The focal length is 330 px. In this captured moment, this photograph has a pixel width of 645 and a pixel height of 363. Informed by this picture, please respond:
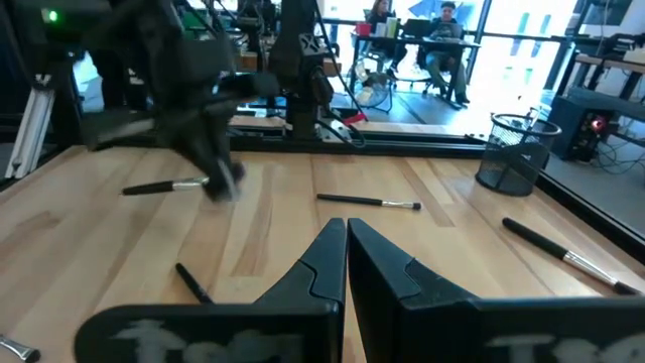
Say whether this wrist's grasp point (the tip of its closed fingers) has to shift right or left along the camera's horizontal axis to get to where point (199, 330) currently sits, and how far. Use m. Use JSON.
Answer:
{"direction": "left", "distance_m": 0.023}

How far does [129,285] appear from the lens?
0.898 feet

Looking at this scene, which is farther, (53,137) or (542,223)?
(53,137)

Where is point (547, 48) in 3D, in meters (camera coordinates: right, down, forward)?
(2.817, -1.595, 4.022)

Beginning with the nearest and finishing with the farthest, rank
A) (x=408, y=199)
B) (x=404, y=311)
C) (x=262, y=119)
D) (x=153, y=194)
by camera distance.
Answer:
1. (x=404, y=311)
2. (x=153, y=194)
3. (x=408, y=199)
4. (x=262, y=119)

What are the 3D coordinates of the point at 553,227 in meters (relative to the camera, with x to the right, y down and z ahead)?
(0.290, 0.062, 0.404)

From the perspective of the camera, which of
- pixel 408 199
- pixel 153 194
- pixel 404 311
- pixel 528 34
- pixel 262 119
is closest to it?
pixel 404 311

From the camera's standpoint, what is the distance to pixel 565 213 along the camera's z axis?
0.437 metres

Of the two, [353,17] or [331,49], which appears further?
[353,17]

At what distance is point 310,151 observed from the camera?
54.6 centimetres

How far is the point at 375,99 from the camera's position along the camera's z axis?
12.057ft

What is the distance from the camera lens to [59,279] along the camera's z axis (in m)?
0.273

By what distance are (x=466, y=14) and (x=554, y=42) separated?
1.128 meters

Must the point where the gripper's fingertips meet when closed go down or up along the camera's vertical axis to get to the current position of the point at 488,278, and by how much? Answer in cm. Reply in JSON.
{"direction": "down", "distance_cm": 7.9}

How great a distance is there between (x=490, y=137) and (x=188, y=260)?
437 mm

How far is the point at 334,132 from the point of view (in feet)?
1.833

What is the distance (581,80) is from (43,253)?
4.137m

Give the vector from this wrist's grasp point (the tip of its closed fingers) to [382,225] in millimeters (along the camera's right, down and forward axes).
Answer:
(61, 36, 272)

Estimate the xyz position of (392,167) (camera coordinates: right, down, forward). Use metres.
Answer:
(0.114, -0.016, 0.522)

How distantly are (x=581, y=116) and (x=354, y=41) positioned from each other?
2355 millimetres

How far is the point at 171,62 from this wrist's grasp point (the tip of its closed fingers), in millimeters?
233

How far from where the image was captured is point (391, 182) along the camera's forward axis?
479 millimetres

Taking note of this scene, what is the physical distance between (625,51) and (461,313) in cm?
397.7

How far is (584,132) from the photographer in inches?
107.45

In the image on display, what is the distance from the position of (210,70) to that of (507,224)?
1.206 feet

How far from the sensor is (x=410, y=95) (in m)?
4.349

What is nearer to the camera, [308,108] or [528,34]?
[308,108]
